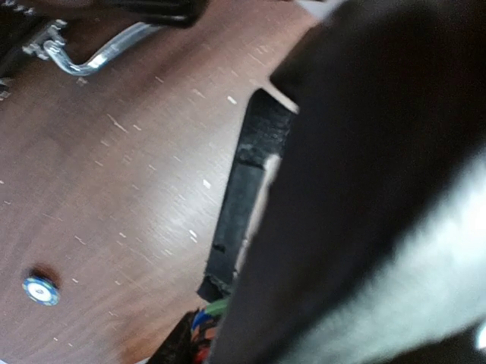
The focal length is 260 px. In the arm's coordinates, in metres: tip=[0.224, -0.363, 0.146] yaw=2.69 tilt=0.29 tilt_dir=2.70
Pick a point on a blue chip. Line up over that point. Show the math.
Blue chip: pixel (41, 291)
Where the gripper would land: (205, 188)
Offset right in the picture ≈ -0.193 m
Offset up in the picture ≈ -0.090 m
Picture right, in the arm's axes = (cos(yaw), sin(yaw)) = (cos(2.69), sin(2.69)) = (-0.900, 0.436)
Picture up, in the arm's axes = (-sin(yaw), cos(yaw)) = (-0.436, -0.900)
Move = offset right × picture right + offset up × picture up = -0.193 × (-0.900, 0.436) + (-0.090) × (-0.436, -0.900) = (0.213, -0.003) m
Target = tip + move = (0.224, -0.363) + (0.213, -0.003) = (0.437, -0.366) m
Distance to move = √(0.213² + (-0.003)²) = 0.213 m
Lined up before moving (within 0.02 m)? 0.213 ≥ 0.02, so no
